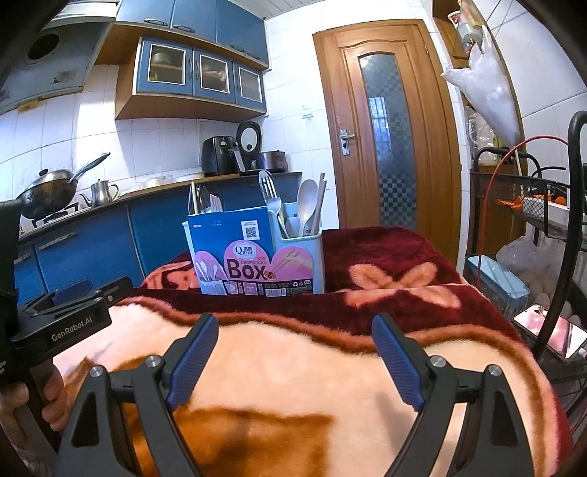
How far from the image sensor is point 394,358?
0.273 ft

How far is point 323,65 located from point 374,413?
5.944 feet

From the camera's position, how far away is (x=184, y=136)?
4.105 feet

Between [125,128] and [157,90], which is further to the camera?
[125,128]

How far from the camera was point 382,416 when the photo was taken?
0.11m

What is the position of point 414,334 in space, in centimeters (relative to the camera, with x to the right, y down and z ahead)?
(11.1, 7.3, 17.7)

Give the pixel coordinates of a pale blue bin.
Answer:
[495,279]

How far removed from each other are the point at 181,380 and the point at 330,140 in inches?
62.53

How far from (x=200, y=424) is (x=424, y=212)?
1525 mm

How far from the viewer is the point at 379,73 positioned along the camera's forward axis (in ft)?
3.44

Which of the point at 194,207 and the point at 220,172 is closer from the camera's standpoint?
the point at 194,207

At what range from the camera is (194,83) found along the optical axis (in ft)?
3.01

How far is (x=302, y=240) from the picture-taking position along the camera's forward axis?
267mm

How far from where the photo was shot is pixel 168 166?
1.20 m

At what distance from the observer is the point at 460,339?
0.15m

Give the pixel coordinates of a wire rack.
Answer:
(528,206)

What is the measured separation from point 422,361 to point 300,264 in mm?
210

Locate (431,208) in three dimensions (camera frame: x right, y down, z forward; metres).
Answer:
(0.889, -0.298, 1.236)

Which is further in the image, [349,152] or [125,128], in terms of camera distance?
[349,152]
